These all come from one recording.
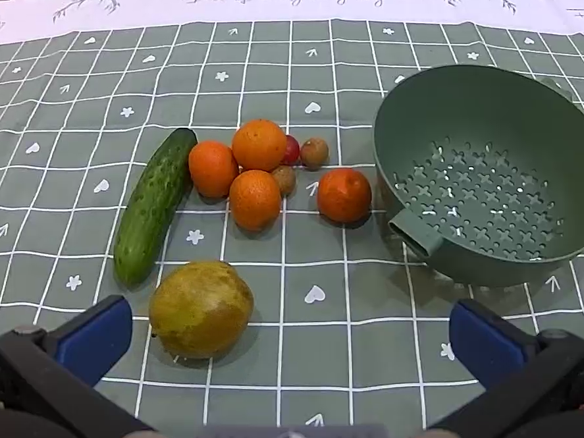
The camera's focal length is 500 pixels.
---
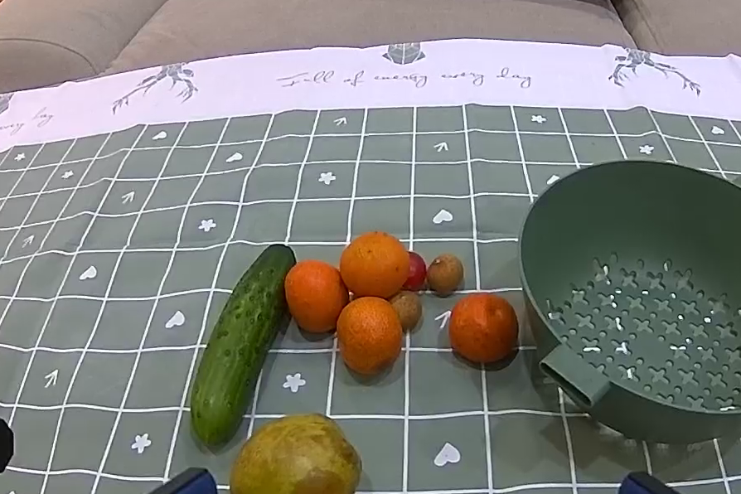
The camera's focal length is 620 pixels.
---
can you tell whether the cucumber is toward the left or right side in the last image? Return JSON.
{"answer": "left"}

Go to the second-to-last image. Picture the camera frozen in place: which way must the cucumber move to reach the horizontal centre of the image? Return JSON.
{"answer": "right"}

